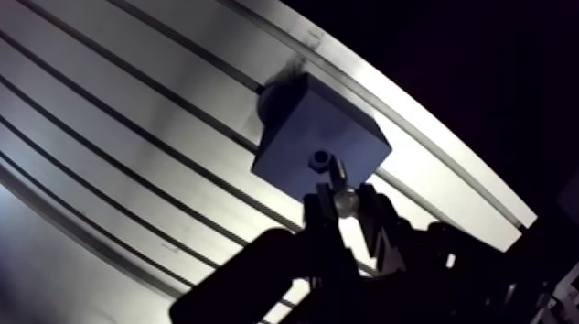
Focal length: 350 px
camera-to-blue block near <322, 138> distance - 0.242m
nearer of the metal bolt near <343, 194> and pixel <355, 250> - The metal bolt near <343, 194>
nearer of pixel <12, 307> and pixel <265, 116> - Pixel <265, 116>
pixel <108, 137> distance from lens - 0.326m
